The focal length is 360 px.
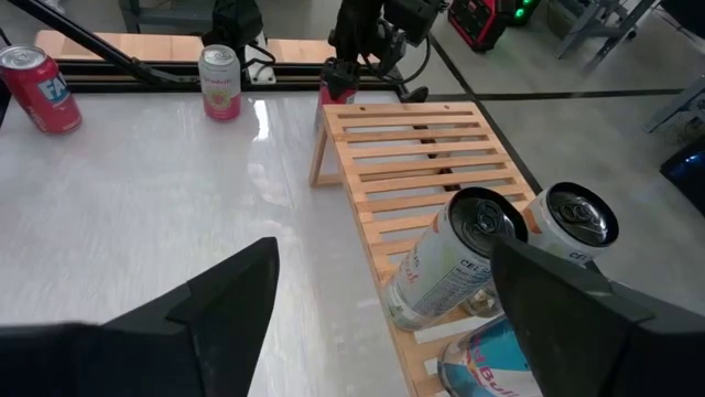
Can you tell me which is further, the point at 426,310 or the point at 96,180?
the point at 96,180

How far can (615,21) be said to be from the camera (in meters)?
3.118

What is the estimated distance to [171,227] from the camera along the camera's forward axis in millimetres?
519

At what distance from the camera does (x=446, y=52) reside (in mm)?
2481

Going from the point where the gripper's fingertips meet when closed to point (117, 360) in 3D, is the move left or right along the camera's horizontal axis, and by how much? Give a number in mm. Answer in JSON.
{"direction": "left", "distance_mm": 39}

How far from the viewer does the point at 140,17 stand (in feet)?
5.295

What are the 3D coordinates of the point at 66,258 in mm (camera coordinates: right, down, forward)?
(-374, 79, 464)

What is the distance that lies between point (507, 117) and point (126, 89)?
2065 mm

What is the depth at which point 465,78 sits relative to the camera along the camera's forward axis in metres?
2.338

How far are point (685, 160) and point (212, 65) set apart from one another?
284.7cm

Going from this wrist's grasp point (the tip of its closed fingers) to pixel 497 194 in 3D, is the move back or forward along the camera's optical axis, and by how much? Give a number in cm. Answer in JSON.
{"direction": "forward", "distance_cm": 13.4}

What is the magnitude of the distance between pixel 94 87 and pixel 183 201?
0.967ft

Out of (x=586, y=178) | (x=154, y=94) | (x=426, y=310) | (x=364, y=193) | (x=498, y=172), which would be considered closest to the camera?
(x=426, y=310)

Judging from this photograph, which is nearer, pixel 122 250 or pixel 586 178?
pixel 122 250

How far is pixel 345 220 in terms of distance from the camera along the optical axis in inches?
23.40

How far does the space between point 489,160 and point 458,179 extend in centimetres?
6.5

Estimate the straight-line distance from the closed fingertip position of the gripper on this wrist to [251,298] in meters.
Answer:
0.043

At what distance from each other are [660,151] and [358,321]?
9.110 ft

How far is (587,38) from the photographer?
3.142m

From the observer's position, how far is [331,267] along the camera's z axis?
539 mm

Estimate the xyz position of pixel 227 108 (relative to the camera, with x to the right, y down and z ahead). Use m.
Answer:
(-0.220, -0.158, 0.630)

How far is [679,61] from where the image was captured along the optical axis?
3.304 meters

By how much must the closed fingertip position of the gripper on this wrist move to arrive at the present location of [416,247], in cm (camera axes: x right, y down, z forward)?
(3.8, 1.9, 16.1)

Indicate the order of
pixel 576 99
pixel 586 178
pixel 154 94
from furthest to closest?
pixel 576 99 > pixel 586 178 > pixel 154 94

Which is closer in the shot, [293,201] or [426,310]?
[426,310]

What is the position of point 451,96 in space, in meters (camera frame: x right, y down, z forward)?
(0.602, -0.620, 2.179)

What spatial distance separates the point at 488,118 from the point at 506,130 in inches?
4.92
